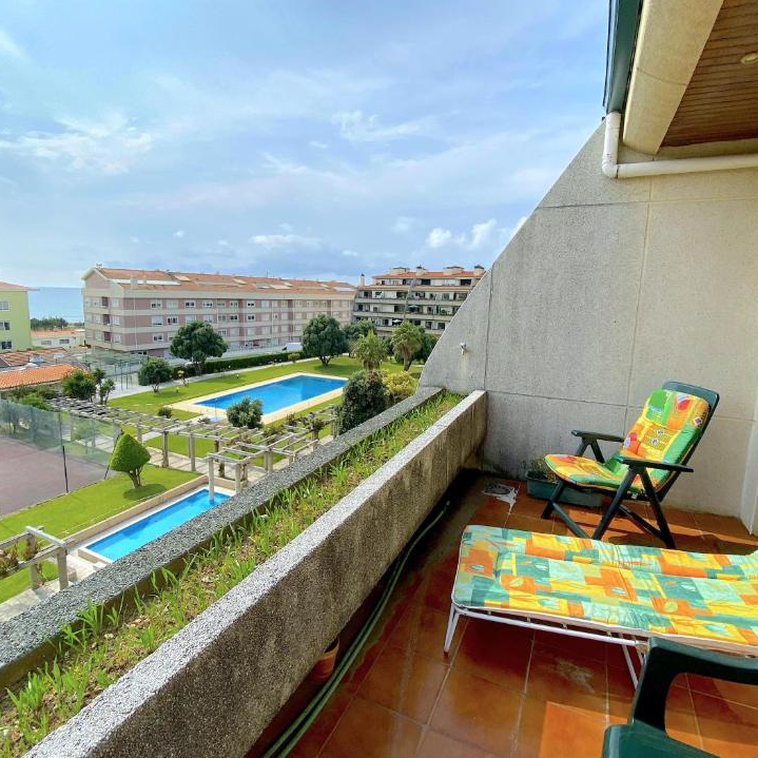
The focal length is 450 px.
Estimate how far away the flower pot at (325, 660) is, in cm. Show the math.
Endpoints: (338, 640), (314, 683)
True size ≈ 20.7 cm
Apparent size = √((338 − 314)² + (683 − 640)²) = 49 px
Depth = focal length × true size ÷ apparent size = 450 × 20.7 ÷ 49 = 190.1 cm
